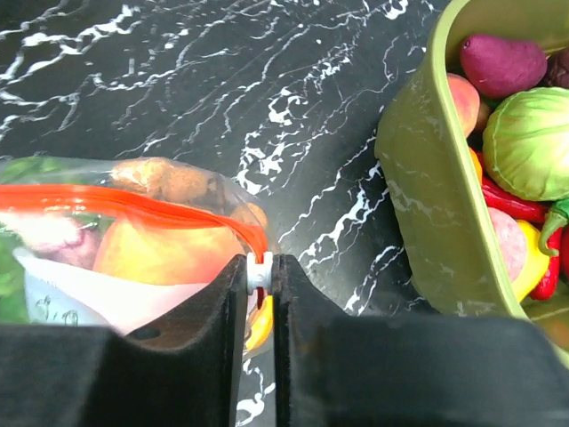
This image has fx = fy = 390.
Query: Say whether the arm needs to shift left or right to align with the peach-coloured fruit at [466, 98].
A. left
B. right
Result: B. right
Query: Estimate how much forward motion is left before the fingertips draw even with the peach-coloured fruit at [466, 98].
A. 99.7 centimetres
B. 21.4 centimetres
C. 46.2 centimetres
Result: B. 21.4 centimetres
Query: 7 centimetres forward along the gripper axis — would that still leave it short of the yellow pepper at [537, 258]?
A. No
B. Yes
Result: B. Yes
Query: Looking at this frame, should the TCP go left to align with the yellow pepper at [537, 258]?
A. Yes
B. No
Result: B. No
